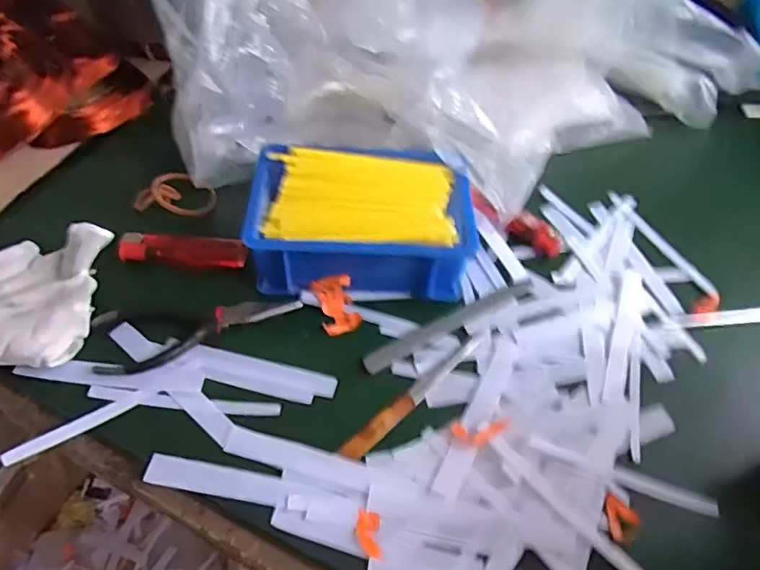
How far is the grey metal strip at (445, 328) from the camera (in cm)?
37.9
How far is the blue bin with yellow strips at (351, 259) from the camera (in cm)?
38.9
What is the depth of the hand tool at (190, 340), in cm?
36.6
